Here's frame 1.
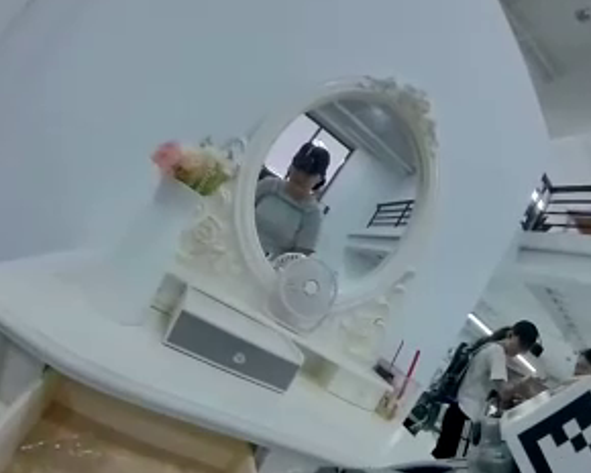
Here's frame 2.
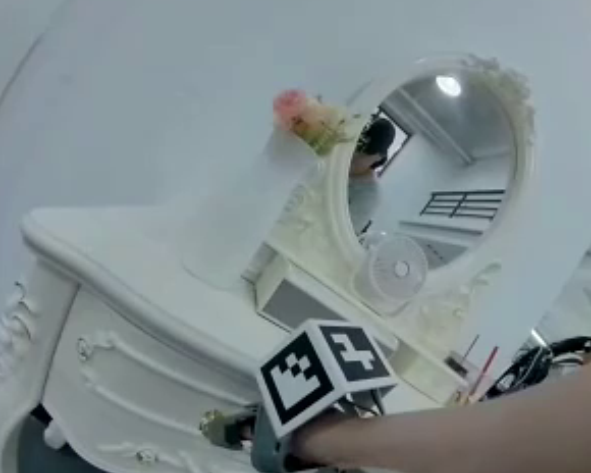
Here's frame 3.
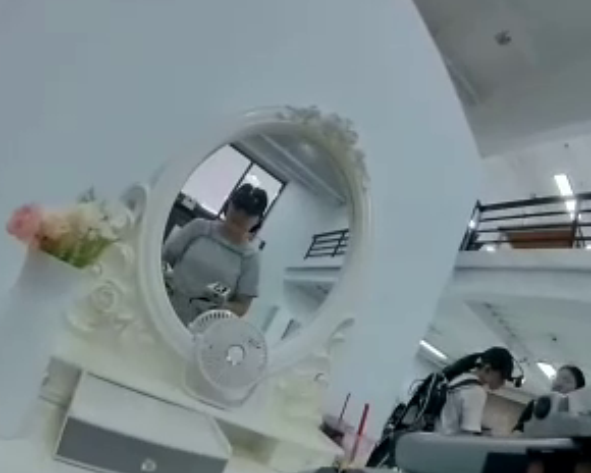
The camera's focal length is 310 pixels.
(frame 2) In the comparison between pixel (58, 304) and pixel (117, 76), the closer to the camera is pixel (58, 304).
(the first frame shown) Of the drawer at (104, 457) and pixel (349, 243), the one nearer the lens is the drawer at (104, 457).
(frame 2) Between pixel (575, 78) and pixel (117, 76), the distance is 129.8 cm.
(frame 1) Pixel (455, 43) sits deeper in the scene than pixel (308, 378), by 19.6 cm.
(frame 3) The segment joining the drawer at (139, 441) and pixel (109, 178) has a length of 50.8 cm.
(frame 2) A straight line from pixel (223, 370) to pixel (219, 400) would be 4.6 cm long.
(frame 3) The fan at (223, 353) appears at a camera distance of 57.9 cm.
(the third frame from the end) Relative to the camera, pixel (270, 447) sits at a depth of 37.7 cm.
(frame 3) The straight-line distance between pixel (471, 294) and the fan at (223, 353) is 329.3 cm.
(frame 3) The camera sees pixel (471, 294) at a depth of 307.1 cm.
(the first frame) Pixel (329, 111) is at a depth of 85.4 cm.
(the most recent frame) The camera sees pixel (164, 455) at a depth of 34.4 cm.
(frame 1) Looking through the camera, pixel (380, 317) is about 85.9 cm away.
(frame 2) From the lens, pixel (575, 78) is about 75.9 cm away.
